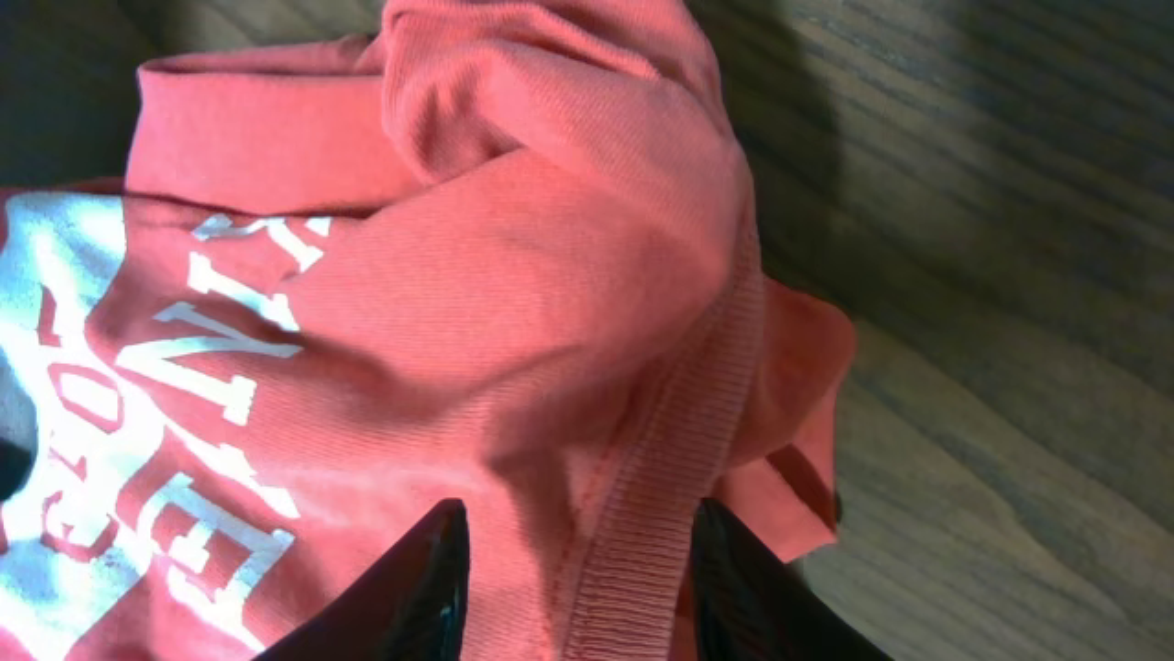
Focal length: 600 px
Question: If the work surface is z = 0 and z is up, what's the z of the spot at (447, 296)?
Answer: About 2.6 cm.

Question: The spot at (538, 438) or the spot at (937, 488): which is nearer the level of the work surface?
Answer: The spot at (937, 488).

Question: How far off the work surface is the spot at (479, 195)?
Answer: About 2.6 cm.

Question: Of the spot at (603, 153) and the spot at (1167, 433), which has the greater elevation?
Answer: The spot at (603, 153).

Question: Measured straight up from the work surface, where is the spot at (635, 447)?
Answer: About 3.3 cm.

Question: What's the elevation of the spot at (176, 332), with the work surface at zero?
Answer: About 1.6 cm.

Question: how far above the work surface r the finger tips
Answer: About 6.6 cm.

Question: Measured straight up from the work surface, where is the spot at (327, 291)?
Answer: About 1.7 cm.

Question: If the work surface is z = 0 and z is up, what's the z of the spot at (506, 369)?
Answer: About 3.0 cm.

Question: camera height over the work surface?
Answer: About 15.8 cm.

